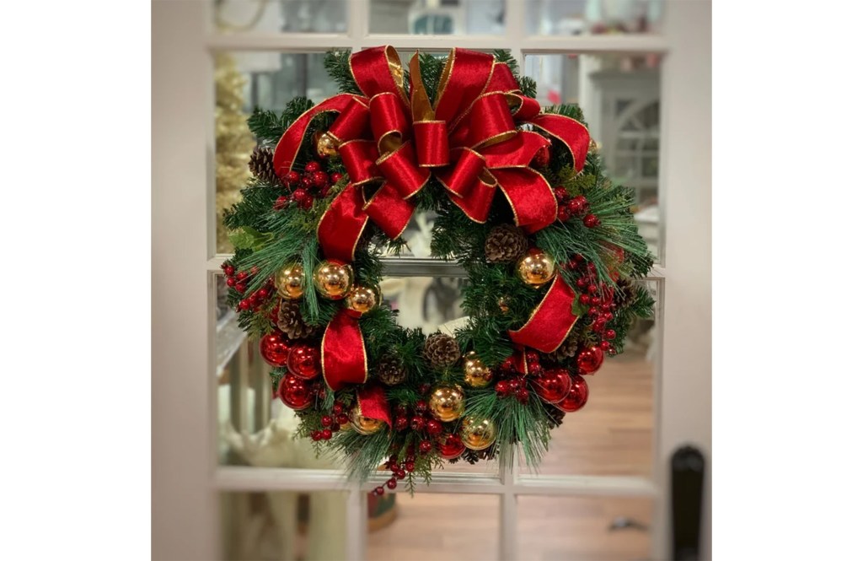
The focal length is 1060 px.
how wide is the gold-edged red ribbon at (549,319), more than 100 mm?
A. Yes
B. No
B.
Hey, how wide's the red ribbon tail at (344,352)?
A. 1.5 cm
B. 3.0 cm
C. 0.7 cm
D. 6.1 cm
D.
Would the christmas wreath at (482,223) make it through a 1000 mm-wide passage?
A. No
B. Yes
B.
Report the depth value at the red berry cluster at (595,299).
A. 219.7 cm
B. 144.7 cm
B.
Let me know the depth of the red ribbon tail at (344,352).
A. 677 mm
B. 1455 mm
B.
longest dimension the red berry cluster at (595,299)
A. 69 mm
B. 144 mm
B.
